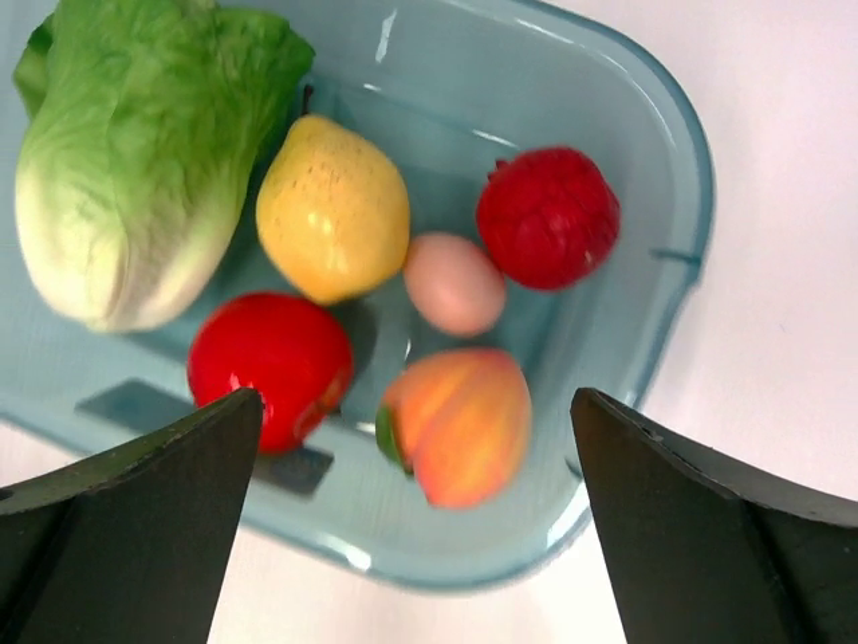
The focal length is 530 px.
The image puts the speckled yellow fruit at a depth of 232 millimetres.
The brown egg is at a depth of 255 millimetres.
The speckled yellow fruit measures 73 millimetres across.
